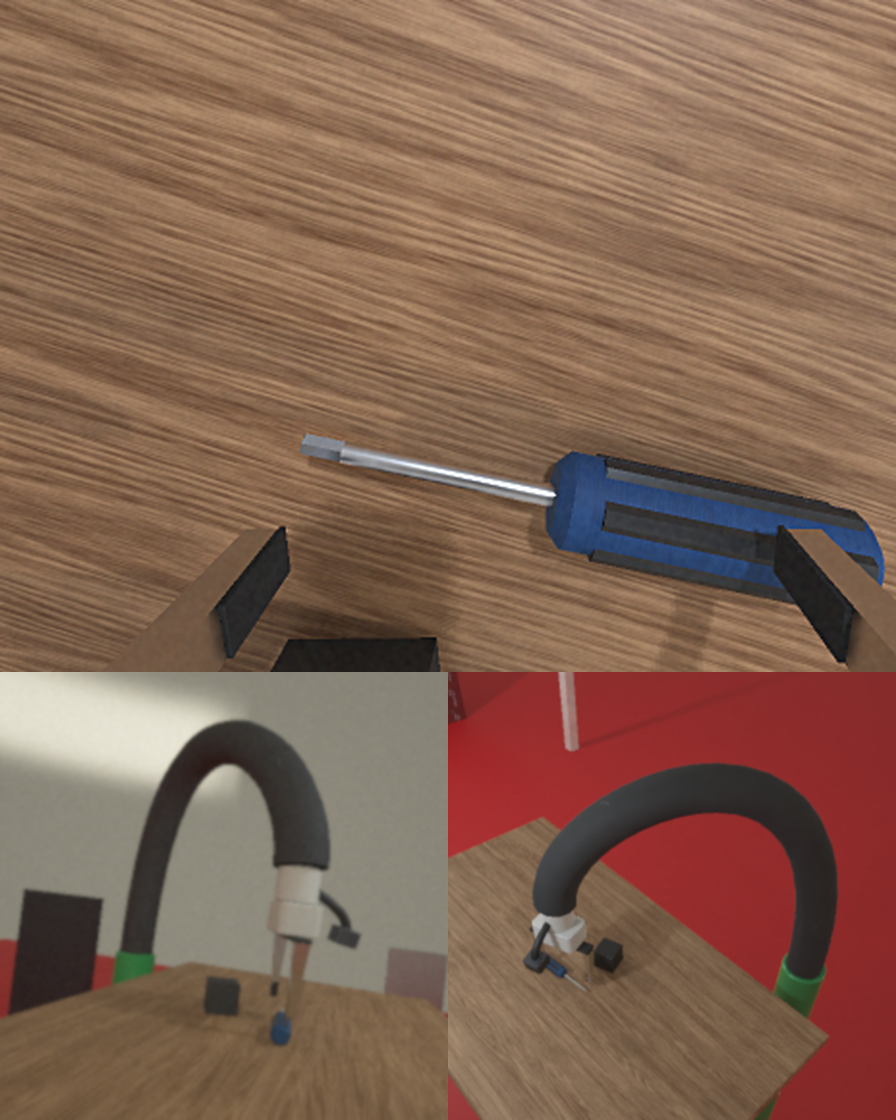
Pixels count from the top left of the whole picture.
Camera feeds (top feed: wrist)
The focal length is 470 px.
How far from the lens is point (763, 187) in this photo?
0.10 m

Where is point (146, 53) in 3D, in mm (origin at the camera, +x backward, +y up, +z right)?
(-116, 65, -68)

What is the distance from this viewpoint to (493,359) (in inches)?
4.77

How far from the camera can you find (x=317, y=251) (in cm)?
12.2

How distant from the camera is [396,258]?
118 millimetres

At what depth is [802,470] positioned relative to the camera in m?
0.11

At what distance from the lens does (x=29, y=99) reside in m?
0.12

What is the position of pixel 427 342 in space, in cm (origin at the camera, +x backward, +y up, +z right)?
(-12.3, -0.1, -0.4)

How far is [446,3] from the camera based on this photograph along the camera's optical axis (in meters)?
0.10

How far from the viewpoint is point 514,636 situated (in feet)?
0.47
